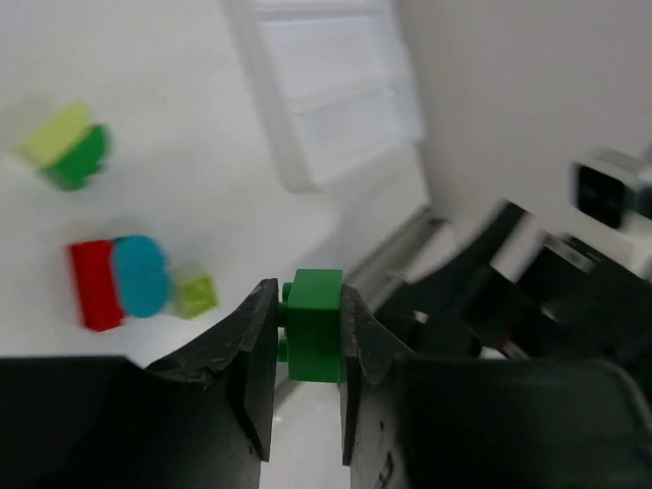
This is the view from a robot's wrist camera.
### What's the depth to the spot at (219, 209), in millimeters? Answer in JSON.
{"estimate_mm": 377}

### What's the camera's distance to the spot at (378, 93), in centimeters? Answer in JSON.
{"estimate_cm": 56.4}

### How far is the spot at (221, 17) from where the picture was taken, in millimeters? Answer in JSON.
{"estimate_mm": 379}

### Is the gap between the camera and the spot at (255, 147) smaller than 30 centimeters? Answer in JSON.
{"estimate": false}

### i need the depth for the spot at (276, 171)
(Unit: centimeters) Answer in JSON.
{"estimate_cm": 42.8}

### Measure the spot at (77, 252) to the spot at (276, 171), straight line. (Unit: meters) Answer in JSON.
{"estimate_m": 0.209}

